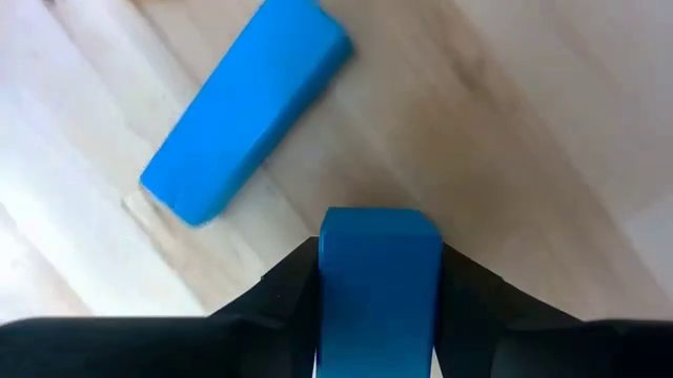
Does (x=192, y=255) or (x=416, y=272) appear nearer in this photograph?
(x=416, y=272)

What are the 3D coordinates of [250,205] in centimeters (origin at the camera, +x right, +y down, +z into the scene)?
(-2.9, 0.4, 11.2)

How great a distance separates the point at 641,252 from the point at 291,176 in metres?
0.10

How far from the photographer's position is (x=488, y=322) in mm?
61

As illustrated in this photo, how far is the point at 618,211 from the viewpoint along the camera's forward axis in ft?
0.31

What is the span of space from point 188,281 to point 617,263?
5.35 inches

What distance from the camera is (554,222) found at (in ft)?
0.32

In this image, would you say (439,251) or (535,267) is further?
(535,267)

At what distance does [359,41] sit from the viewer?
9.7 centimetres

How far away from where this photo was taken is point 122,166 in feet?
0.39

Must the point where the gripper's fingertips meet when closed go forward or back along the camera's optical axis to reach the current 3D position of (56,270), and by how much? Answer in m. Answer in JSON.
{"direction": "forward", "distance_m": 0.021}

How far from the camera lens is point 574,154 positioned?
0.304 ft

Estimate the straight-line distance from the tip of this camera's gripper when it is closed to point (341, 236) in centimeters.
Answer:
3.7

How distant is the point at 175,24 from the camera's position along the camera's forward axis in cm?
10.6

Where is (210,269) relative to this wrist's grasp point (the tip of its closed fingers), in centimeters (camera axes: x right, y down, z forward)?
(-5.5, 0.8, 0.9)

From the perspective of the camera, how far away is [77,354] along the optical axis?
3.5 cm

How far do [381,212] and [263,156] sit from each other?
37 millimetres

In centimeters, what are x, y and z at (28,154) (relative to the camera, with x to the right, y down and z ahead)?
(-11.4, -1.4, 12.3)

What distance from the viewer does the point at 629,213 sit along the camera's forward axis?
0.09 m

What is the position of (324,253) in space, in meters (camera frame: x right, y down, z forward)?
(-0.003, 0.014, 0.076)

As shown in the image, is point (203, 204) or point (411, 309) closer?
point (411, 309)

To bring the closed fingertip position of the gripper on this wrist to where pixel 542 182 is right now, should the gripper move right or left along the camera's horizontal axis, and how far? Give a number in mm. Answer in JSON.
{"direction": "right", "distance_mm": 47}

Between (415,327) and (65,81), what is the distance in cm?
13.6

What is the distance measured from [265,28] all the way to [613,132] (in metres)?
0.10

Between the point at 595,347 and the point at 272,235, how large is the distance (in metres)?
0.09
